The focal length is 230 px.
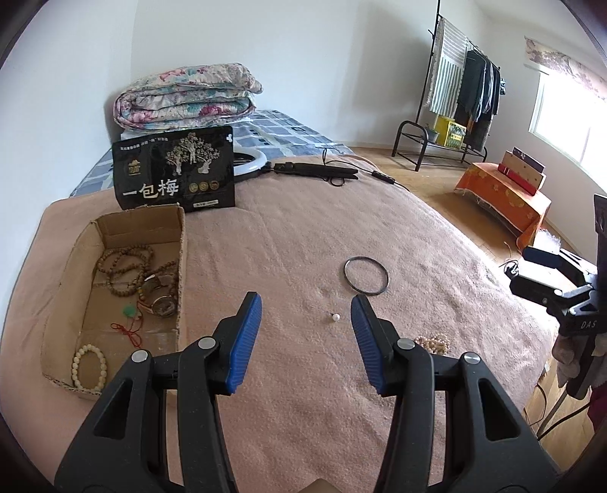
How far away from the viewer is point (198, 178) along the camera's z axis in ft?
1.243

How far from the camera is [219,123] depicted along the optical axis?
101.3 centimetres

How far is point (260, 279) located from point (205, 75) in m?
1.032

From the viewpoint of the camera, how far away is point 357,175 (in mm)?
624

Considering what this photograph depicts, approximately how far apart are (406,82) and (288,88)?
1.214 meters

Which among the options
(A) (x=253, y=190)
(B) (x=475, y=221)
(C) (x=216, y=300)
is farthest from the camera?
(B) (x=475, y=221)

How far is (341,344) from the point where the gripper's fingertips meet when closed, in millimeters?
143

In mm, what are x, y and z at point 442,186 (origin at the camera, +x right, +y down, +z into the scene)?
(1116, -426, 1625)

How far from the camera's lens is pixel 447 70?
4.417ft

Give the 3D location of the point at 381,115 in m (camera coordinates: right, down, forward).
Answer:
(0.726, -1.170, 1.916)

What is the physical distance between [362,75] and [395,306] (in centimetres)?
199.2

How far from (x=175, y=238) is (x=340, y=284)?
10.07 inches

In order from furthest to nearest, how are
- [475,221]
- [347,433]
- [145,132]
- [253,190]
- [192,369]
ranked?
[475,221] → [145,132] → [253,190] → [347,433] → [192,369]

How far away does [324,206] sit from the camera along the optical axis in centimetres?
46.9

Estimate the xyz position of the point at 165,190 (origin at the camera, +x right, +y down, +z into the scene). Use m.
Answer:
(-0.249, -0.088, 0.361)

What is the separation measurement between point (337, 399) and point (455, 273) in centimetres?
30.4

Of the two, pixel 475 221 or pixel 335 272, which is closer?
pixel 335 272

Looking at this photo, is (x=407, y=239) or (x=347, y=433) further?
(x=407, y=239)

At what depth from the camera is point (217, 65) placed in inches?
32.90

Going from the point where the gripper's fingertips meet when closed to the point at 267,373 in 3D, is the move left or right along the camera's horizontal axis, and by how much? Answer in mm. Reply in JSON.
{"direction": "left", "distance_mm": 37}

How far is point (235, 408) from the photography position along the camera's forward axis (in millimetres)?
171

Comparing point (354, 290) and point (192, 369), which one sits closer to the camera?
point (192, 369)

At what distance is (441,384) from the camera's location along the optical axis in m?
0.061

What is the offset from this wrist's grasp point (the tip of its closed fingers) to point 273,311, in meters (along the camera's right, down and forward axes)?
(-0.036, 0.049, 0.135)

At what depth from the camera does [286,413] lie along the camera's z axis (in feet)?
0.574

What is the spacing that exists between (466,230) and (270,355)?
1.358 m

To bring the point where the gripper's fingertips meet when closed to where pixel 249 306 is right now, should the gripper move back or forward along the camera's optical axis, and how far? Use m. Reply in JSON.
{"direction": "back", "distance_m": 0.029}
